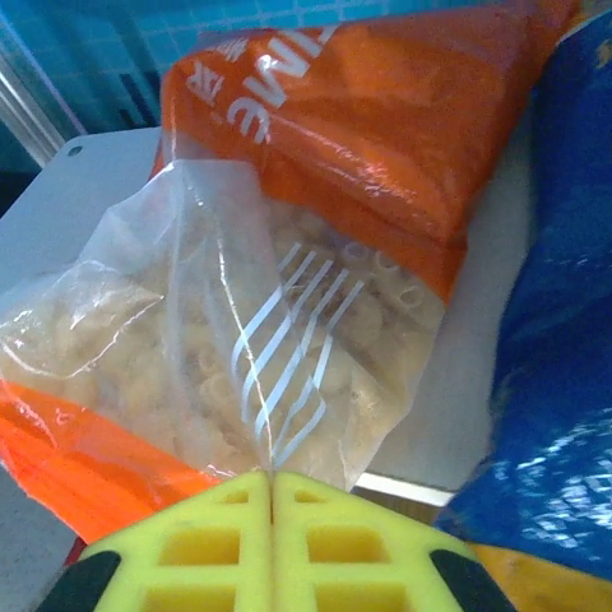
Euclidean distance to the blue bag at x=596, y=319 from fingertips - 3.5 inches
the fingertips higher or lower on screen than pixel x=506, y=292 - lower
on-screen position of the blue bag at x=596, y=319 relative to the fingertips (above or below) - above
